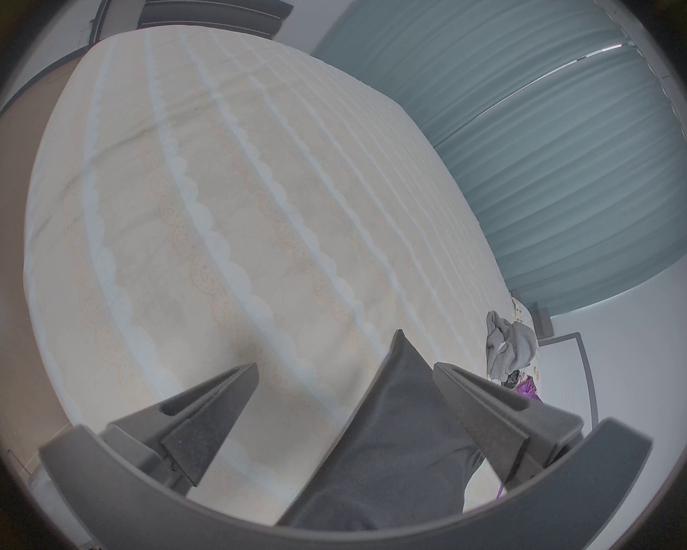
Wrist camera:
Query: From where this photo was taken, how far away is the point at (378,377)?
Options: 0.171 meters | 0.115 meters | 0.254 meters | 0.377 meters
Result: 0.171 meters
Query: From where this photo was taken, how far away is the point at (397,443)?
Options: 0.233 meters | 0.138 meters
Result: 0.138 meters
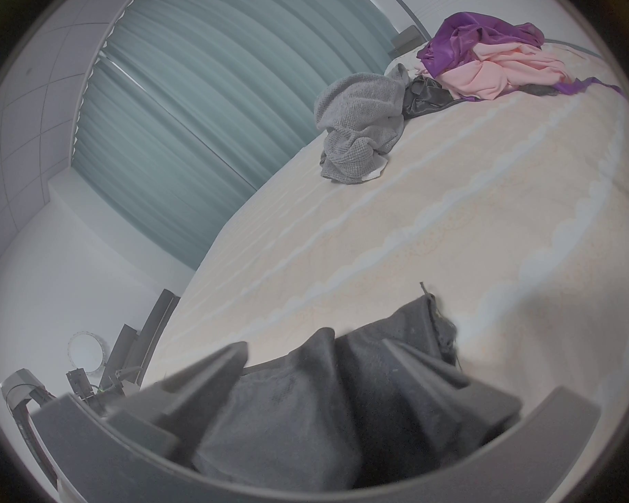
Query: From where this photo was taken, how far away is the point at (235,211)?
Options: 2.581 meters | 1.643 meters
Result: 1.643 meters
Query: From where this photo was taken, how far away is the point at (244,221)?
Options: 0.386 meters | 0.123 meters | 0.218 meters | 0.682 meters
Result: 0.682 meters
